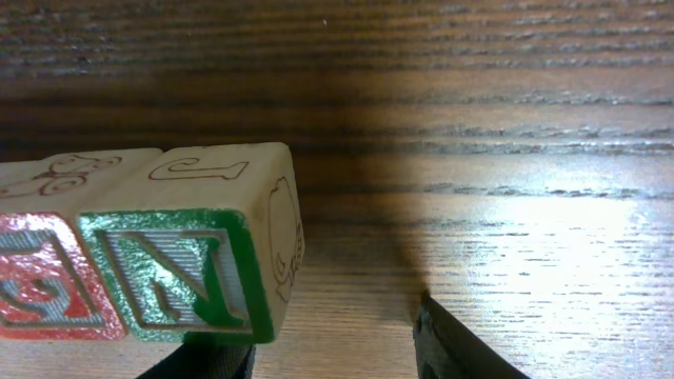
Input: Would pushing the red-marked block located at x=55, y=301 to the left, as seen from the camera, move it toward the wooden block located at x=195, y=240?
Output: no
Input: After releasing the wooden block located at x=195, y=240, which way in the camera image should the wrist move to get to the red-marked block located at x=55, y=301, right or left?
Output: left
